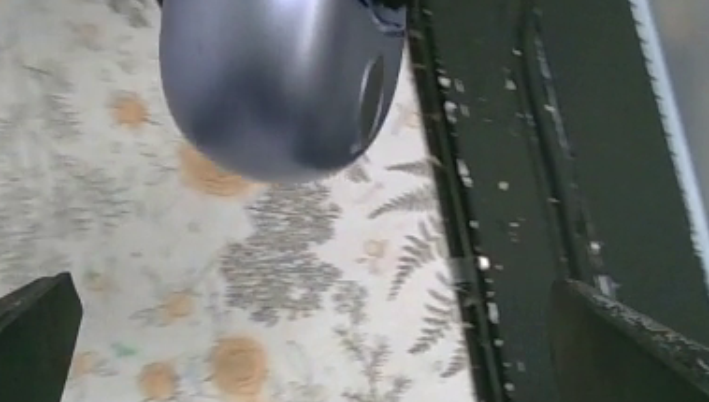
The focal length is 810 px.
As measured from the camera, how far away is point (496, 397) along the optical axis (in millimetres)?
410

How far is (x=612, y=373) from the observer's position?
116 millimetres

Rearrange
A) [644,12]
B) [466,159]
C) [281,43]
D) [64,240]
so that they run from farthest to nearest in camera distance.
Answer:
[644,12] > [466,159] > [64,240] > [281,43]

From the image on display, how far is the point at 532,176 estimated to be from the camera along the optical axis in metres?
0.435

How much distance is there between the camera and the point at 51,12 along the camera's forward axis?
0.418 metres

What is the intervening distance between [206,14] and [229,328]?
1.003ft

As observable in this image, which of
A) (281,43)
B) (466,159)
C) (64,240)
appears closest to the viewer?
(281,43)

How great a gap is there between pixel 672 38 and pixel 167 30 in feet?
1.350

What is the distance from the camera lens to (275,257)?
40.8cm

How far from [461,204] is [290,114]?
326 millimetres

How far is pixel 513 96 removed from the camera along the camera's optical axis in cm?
44.3

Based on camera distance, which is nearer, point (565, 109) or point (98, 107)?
point (98, 107)

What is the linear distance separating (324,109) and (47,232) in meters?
0.318

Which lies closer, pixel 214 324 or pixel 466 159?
pixel 214 324

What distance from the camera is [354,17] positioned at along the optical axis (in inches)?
4.49

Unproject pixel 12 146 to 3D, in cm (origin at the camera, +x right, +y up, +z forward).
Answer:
(-17.4, 2.8, 40.0)

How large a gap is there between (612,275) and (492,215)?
0.070 m

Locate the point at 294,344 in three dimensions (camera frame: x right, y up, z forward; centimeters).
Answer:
(-3.0, -7.2, 40.1)

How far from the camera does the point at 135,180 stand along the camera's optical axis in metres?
0.406

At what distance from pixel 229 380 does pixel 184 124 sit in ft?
0.968

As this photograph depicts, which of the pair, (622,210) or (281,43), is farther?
(622,210)

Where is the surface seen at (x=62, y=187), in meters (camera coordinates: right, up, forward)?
(-0.148, 0.007, 0.400)

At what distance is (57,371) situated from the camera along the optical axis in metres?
0.137
